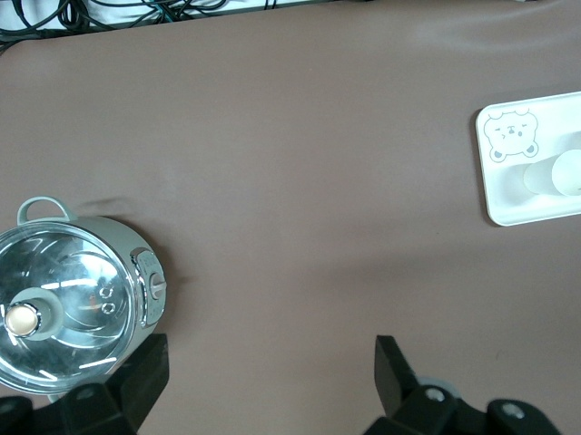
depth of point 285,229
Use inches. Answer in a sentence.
That's 24.8 in.
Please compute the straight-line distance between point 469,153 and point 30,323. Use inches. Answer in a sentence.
I get 28.6 in.
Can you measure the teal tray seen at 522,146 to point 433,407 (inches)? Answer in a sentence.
This image doesn't seem to have a teal tray in it.
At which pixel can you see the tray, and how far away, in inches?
509,195, 25.3 in
